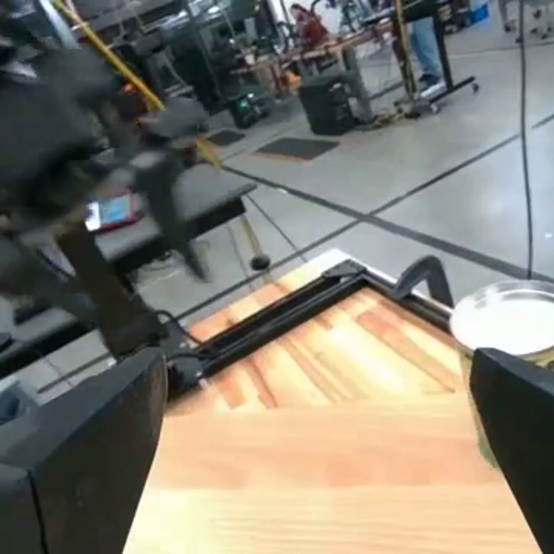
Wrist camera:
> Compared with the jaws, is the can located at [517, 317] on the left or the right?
right
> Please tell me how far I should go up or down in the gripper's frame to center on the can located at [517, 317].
down: 6.2 cm
